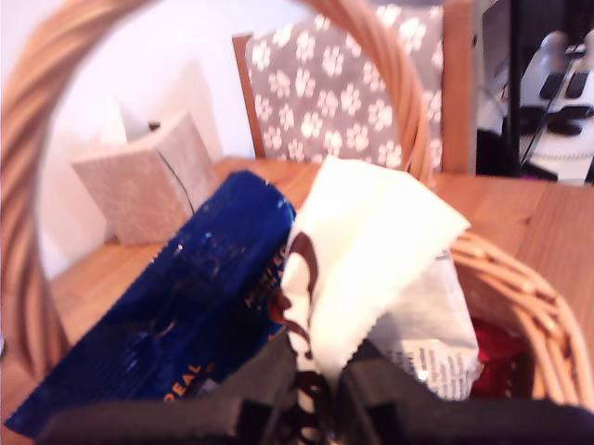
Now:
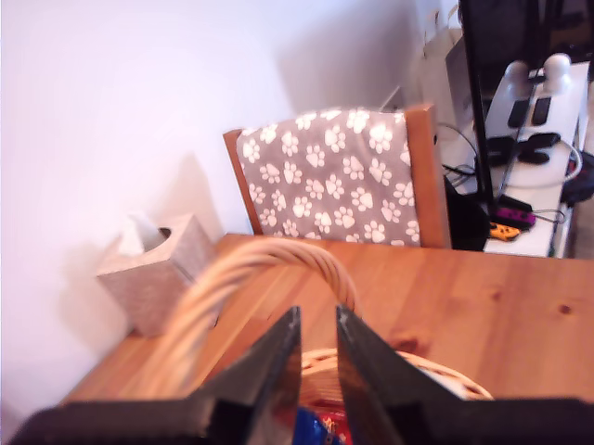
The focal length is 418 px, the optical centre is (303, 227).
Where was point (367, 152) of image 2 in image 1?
hidden
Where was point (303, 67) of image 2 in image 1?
out of view
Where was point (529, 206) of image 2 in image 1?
[555, 174]
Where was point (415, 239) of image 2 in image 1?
[436, 163]
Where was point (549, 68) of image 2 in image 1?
[590, 41]
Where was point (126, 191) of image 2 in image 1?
[117, 82]
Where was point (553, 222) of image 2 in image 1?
hidden
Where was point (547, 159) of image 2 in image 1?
[578, 132]
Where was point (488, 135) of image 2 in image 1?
[517, 105]
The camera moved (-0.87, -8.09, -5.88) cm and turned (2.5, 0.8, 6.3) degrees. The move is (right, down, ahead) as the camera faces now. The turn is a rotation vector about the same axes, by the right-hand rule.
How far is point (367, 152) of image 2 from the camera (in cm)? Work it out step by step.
Same point in image 1: hidden, so can't triangulate
Estimated depth ≈ 51.3 cm
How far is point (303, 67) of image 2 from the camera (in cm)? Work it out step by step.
Same point in image 1: out of view, so can't triangulate
Estimated depth ≈ 88.3 cm
